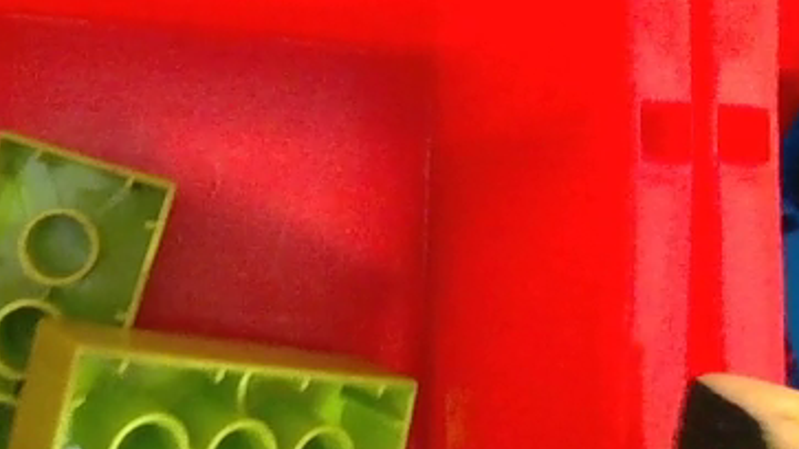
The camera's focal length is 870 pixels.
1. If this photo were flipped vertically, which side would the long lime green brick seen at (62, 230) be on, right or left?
left
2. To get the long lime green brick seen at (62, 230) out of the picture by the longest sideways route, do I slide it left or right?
right
